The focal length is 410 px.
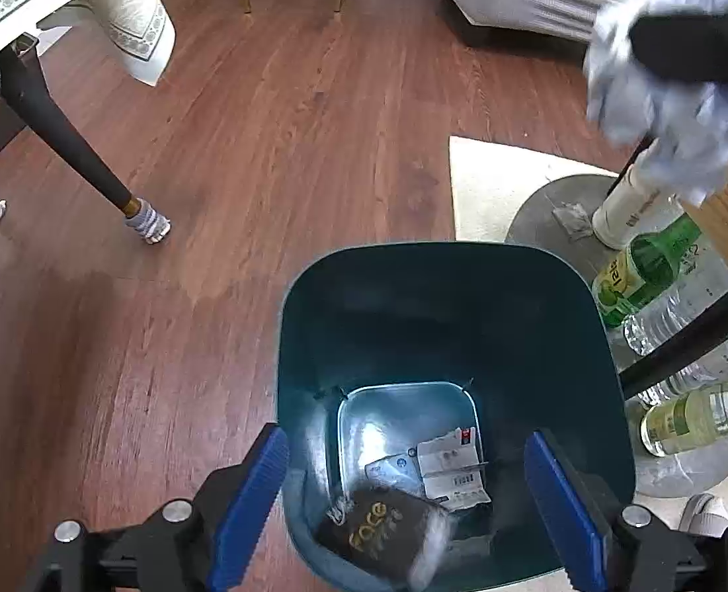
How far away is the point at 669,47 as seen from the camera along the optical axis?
5.6cm

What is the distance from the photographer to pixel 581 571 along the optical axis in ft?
0.192

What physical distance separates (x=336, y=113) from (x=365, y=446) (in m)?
0.639

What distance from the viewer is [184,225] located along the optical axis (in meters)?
0.636

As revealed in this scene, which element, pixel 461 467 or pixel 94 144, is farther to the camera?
pixel 94 144

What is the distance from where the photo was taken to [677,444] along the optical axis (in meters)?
0.310

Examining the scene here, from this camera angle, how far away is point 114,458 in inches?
18.00

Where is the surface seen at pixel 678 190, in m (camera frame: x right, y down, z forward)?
(0.077, -0.028, 0.076)

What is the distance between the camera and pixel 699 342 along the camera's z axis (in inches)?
8.55

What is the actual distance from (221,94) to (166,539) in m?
0.958

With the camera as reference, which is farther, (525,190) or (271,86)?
(271,86)

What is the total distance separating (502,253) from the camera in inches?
11.22

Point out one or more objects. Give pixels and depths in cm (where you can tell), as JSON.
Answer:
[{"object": "dark teal trash bin", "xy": [447, 285], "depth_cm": 32.5}, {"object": "black packet", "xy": [381, 540]}]

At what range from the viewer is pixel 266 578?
39.9 centimetres

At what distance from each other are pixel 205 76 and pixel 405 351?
34.17 inches

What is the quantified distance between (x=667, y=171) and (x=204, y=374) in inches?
21.66

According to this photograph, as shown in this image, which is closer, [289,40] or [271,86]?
[271,86]

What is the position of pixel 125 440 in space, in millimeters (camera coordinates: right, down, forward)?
(-338, 191, 471)
